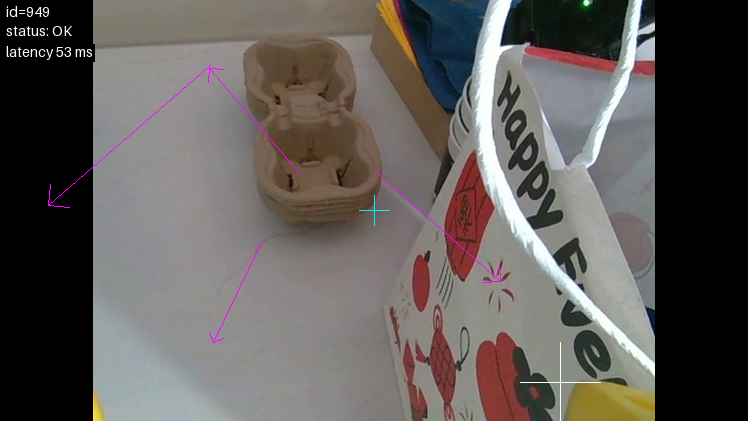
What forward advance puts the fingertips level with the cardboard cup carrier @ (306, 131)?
350 millimetres

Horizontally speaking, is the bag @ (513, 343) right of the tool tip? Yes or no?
yes

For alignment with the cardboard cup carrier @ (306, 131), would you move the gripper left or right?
left

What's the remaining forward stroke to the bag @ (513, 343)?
70 millimetres

